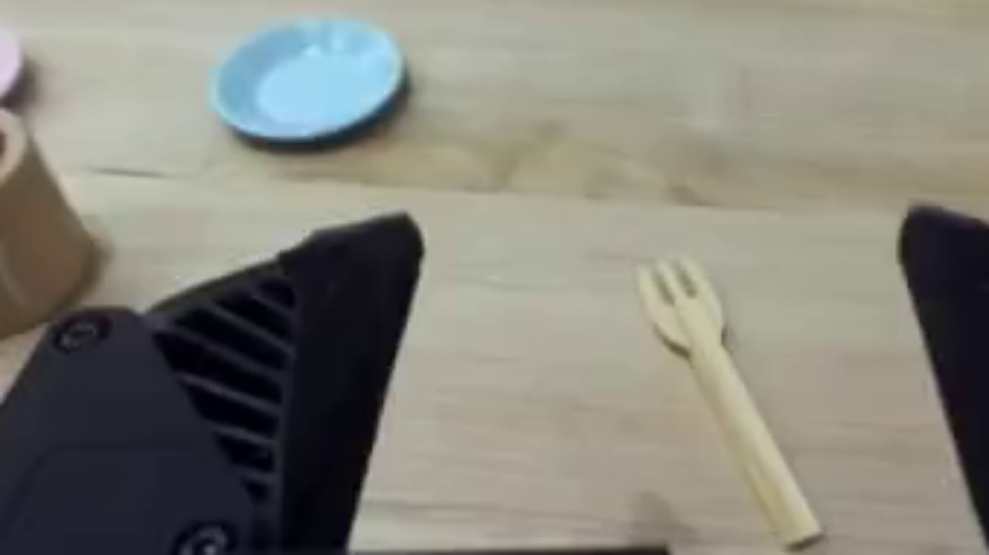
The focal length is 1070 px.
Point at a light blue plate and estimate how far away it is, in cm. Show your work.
Pixel: (312, 79)
Edge pixels: (213, 81), (405, 81)
Apparent size = 405 - 213 = 192 px
Physical size ≈ 8.0 cm
Distance = focal length · physical size / apparent size = 1070 · 8.0 / 192 = 44.6 cm
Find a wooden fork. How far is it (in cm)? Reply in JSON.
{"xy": [676, 286], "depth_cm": 37.6}
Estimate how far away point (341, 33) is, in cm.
47.1
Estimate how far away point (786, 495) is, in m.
0.316
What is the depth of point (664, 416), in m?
0.341
